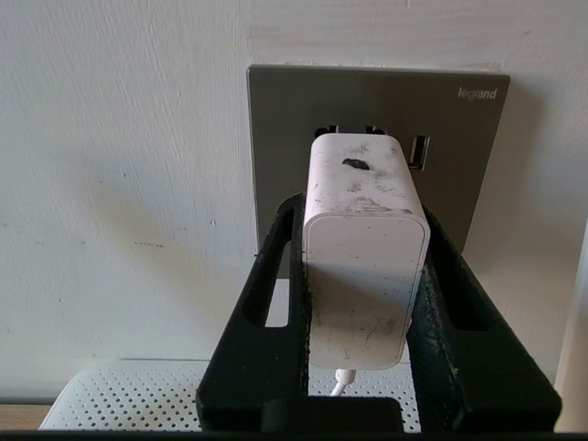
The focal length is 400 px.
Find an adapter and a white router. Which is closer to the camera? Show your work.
Adapter: pixel (365, 263), depth ≈ 9.7 cm
White router: pixel (123, 392), depth ≈ 19.8 cm
Comparison: 9.7 < 19.8
Closer: adapter
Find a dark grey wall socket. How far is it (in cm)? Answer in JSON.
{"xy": [453, 141], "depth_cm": 14.5}
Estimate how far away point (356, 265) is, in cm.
9.7
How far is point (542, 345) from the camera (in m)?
0.214
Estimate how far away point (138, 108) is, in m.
0.147
